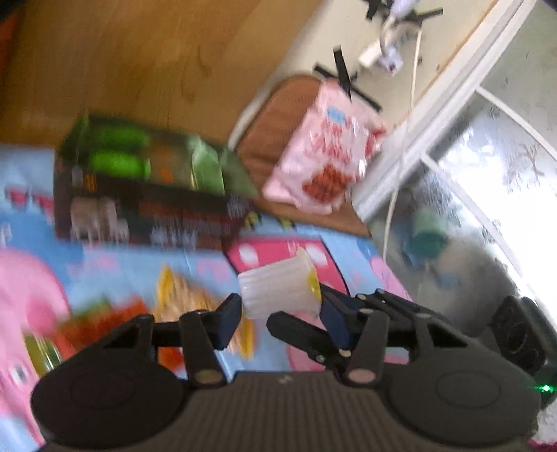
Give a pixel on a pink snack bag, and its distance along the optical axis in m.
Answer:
(324, 153), 0.403 m

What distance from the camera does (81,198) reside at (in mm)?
152

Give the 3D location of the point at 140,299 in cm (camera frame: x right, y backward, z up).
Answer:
(-12.1, -18.6, -5.0)

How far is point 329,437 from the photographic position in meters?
0.040

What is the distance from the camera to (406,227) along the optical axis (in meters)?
0.631

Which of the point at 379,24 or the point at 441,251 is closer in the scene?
the point at 379,24

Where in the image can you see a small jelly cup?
(280,290)

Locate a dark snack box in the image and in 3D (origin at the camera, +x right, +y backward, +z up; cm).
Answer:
(139,195), at (-11.6, -18.0, 3.4)

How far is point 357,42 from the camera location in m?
0.352

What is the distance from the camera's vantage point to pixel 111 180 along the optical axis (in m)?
0.158

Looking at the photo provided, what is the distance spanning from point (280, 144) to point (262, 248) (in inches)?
8.46

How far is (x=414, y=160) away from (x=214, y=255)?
56.6 cm

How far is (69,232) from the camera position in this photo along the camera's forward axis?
0.538 ft

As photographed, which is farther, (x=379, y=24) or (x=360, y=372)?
(x=379, y=24)

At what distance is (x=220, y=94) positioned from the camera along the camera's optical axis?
340 millimetres

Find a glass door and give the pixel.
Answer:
[487, 174]

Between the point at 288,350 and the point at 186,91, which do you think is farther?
the point at 186,91

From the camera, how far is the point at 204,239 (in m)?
0.252

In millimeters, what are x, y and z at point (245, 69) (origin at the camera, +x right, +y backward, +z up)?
(-60, -319, 249)

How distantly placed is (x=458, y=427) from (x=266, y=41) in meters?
0.415

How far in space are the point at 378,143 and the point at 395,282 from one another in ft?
0.945
